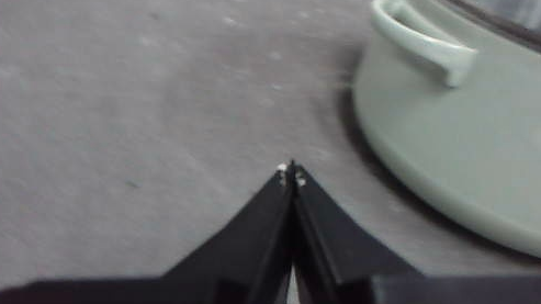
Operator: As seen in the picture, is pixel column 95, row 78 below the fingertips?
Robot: No
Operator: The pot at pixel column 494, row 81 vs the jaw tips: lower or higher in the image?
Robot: Higher
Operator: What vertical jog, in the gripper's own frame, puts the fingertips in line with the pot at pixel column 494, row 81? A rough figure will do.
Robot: 1 inch down
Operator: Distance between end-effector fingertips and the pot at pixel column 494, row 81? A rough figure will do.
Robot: Approximately 7 inches
